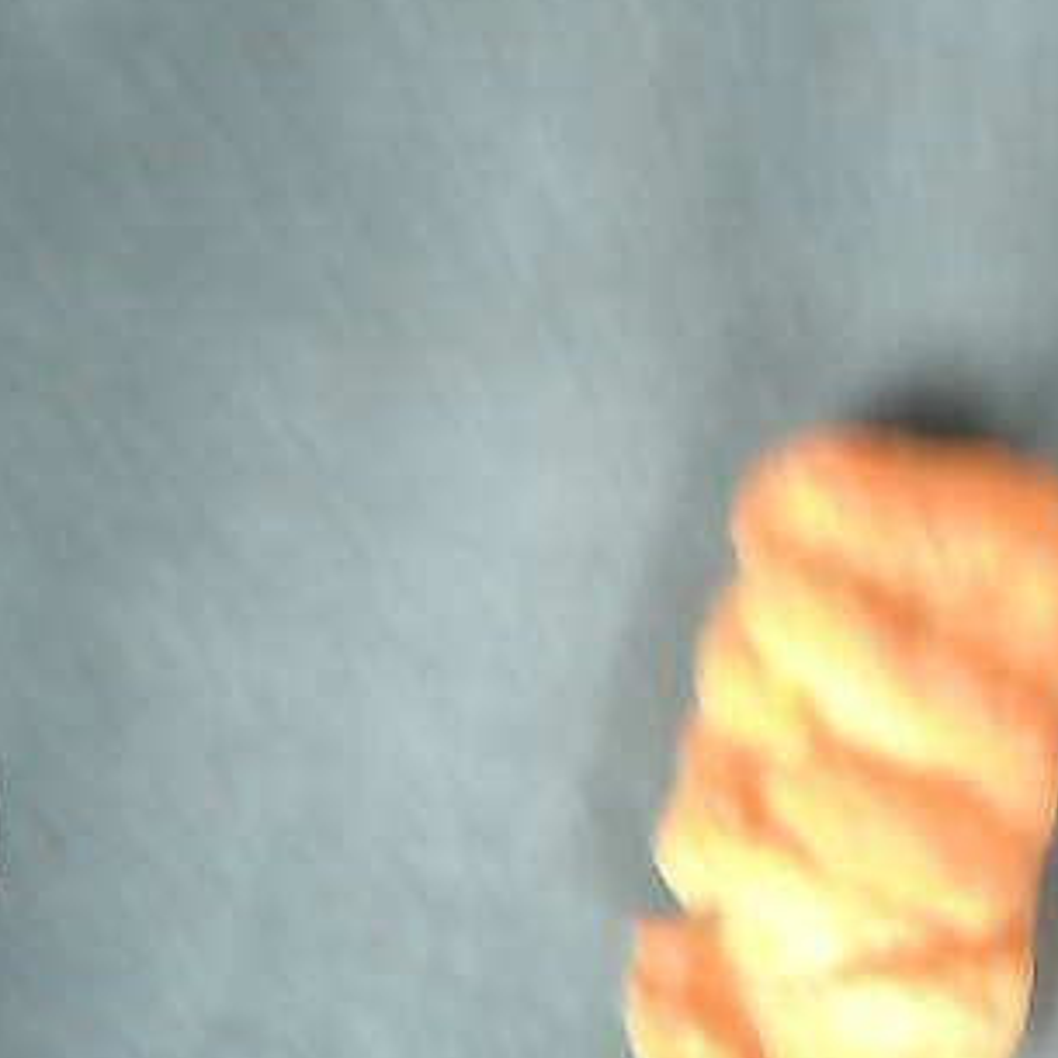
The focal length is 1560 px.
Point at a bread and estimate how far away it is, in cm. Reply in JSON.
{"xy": [868, 803], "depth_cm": 22.7}
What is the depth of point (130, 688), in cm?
31.5
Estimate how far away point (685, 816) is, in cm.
24.5
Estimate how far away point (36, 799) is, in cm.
31.8
